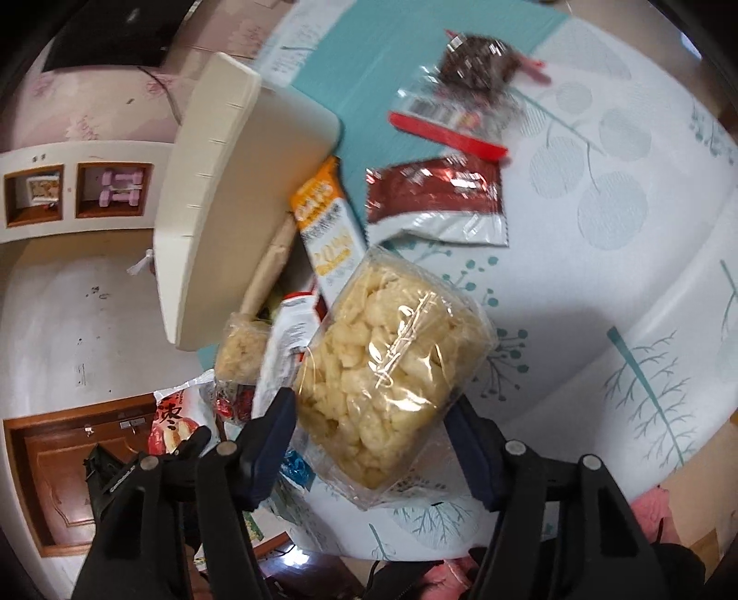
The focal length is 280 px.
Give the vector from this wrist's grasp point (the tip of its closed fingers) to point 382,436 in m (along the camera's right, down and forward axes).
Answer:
(0.004, 0.007, -0.032)

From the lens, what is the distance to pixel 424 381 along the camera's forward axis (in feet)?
0.308

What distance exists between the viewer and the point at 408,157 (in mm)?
152

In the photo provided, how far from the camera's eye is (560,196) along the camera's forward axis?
0.102 metres

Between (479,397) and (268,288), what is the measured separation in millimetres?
167

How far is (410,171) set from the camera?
14.0 cm

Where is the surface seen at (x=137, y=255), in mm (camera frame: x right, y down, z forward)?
(-2195, -594, 1956)

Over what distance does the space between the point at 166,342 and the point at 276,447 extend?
2300mm

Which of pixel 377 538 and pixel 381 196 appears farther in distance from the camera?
pixel 377 538

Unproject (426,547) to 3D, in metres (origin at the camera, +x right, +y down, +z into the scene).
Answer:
(0.047, 0.187, 0.171)

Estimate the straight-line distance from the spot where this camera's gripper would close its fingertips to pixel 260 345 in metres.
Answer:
0.123

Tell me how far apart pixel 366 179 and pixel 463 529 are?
0.828 feet

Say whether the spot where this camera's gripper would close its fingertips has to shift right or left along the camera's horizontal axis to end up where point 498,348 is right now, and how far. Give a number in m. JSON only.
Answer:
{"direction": "right", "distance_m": 0.064}

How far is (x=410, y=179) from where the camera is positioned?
13.9 cm

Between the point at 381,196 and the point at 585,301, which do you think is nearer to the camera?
the point at 585,301

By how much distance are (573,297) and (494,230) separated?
0.165 feet

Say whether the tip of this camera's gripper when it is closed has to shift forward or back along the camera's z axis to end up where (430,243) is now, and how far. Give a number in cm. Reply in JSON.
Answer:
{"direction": "forward", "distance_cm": 2.2}

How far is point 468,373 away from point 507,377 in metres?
0.052

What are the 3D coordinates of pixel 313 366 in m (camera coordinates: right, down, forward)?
(-0.024, 0.021, 0.117)

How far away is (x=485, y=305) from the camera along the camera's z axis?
5.31 inches

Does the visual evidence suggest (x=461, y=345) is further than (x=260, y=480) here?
Yes

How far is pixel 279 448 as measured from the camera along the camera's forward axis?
86 mm

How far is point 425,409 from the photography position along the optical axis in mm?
93

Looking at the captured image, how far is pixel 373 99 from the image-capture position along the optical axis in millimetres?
161

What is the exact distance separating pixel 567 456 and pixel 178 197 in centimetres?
52.1

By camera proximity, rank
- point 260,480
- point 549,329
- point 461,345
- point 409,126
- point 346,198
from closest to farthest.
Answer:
point 260,480 → point 461,345 → point 549,329 → point 409,126 → point 346,198

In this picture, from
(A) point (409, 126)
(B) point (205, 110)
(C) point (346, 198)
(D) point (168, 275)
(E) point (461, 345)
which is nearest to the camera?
(E) point (461, 345)
